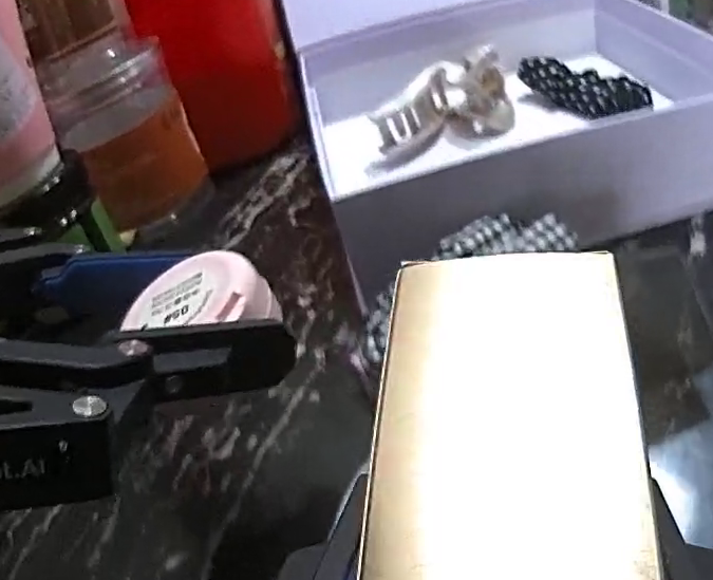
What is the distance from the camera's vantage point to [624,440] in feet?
0.31

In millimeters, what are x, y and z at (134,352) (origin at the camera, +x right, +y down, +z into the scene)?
(-51, 13, 141)

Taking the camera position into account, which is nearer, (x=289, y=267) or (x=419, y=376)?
(x=419, y=376)

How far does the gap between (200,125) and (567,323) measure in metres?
0.36

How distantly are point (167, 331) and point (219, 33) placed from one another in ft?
0.96

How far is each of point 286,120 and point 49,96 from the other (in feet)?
0.56

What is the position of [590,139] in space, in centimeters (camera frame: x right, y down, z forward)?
(9.4, -6.3, 24.9)

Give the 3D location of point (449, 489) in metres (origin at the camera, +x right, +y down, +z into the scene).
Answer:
(0.014, 0.031, 0.096)

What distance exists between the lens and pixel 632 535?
0.08 m

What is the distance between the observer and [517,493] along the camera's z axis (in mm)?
93

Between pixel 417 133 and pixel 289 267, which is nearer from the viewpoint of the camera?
pixel 289 267

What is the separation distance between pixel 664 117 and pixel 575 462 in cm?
20.6

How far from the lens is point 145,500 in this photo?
0.24 m

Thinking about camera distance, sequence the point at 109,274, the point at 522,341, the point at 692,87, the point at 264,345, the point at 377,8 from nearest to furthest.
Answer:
1. the point at 522,341
2. the point at 264,345
3. the point at 109,274
4. the point at 692,87
5. the point at 377,8

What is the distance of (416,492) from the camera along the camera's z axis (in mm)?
97

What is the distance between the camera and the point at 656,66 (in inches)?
14.34

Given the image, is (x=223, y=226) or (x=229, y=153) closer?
(x=223, y=226)

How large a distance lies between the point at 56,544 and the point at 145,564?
0.05 metres

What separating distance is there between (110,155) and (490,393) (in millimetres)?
318

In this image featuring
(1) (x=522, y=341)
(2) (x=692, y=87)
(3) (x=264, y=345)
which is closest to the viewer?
(1) (x=522, y=341)

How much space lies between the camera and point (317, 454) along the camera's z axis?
0.23 meters

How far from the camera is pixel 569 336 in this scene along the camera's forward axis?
11.1 cm

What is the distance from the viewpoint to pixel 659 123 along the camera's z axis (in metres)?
0.25
